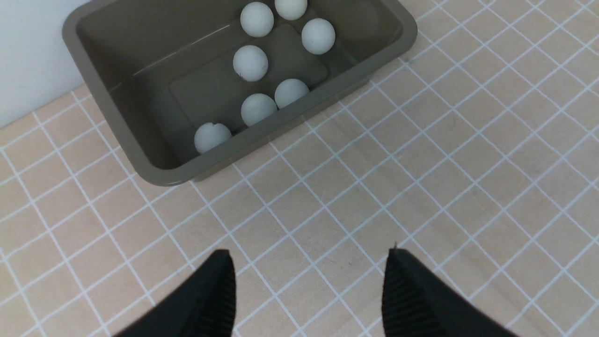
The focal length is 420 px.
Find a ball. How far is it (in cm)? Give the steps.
Pixel: (250, 60)
Endpoints: (237, 50), (264, 75)
Size in the image = √((264 − 237)² + (75 − 50)²) = 37 px
True size ≈ 4.0 cm
Depth = focal length × true size ÷ size in the image = 420 × 4.0 ÷ 37 = 45.4 cm
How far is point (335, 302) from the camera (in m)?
0.409
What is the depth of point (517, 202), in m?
0.446
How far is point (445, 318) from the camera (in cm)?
8.1
